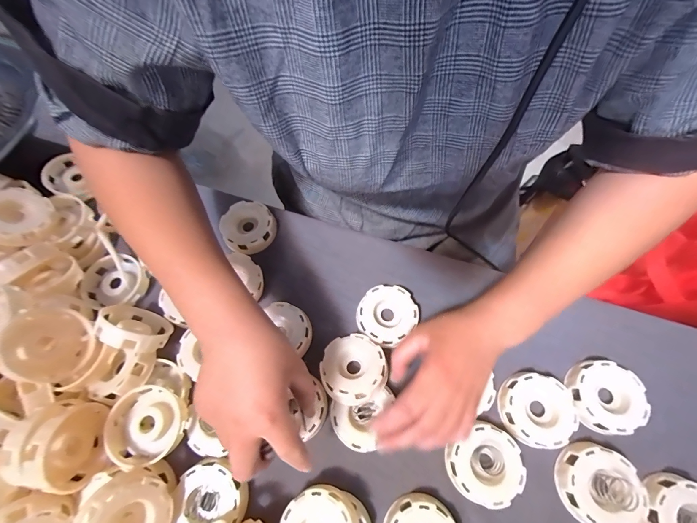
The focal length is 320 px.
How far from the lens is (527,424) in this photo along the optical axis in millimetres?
300

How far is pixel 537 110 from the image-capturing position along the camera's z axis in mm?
219

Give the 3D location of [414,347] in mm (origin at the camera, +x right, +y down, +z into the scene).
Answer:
(60, 78, 288)

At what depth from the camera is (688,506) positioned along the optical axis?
272 millimetres

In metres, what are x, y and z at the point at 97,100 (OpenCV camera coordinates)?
(-0.169, -0.108, 0.214)

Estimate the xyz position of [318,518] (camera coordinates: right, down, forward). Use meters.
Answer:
(-0.026, 0.221, 0.274)

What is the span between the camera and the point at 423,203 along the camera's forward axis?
15.90 inches

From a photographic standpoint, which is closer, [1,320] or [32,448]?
[32,448]

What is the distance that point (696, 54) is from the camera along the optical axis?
7.02 inches

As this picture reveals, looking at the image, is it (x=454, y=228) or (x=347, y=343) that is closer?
(x=347, y=343)

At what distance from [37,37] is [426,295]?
380 mm

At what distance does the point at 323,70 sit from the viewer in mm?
193

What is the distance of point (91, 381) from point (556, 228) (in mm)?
460

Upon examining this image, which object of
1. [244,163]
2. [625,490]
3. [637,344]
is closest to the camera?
[625,490]

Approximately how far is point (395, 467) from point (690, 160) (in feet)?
1.135

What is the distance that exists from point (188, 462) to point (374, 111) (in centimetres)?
36.6

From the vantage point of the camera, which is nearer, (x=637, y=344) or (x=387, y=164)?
(x=387, y=164)

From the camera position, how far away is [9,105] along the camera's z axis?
21.95 inches

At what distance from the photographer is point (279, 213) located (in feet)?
1.361

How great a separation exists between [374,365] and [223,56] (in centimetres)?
27.4

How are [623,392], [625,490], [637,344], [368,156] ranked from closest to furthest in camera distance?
1. [368,156]
2. [625,490]
3. [623,392]
4. [637,344]

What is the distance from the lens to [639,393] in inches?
12.04

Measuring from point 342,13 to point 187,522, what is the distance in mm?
405
